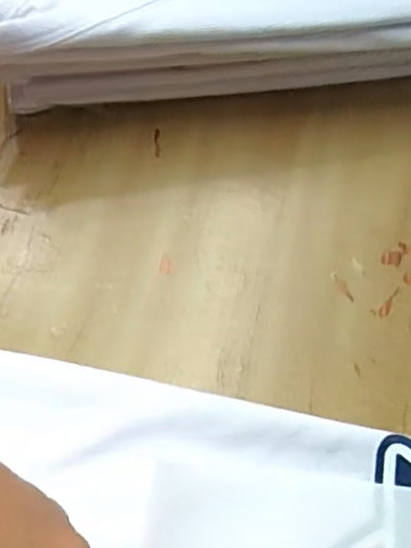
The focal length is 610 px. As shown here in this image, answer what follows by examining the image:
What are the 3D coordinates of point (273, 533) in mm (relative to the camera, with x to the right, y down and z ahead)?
(27, 102, 256)

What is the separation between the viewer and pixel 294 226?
32.4 centimetres

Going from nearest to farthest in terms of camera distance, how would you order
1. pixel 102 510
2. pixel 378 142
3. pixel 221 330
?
pixel 102 510, pixel 221 330, pixel 378 142

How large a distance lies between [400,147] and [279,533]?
21.6 cm

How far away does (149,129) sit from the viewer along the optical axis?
343 mm

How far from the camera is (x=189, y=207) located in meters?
0.323

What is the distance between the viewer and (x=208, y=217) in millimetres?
322

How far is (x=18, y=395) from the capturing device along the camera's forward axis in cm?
26.1

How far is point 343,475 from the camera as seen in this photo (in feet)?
0.869

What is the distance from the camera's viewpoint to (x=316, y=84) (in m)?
0.360

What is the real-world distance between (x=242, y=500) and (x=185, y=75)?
21.4 centimetres

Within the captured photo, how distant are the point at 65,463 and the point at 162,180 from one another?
0.492 ft

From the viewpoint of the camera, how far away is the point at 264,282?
311mm

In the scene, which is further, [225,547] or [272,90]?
[272,90]

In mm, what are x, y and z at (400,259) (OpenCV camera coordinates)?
(101, -8, 321)

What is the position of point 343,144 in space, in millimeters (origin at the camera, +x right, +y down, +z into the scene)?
(79, -74, 347)

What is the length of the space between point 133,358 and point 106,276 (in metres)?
0.044

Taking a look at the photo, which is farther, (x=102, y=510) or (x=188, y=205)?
(x=188, y=205)

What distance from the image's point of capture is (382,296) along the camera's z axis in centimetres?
31.2

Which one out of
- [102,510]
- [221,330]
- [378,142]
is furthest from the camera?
[378,142]

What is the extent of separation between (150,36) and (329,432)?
0.194 metres

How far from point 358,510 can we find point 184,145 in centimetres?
19.9

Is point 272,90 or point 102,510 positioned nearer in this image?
point 102,510
